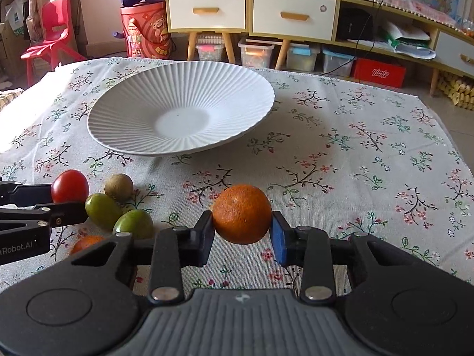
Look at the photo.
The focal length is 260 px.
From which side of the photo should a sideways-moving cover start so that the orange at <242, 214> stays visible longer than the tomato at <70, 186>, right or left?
Left.
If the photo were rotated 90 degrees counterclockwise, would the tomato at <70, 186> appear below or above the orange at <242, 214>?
Below.
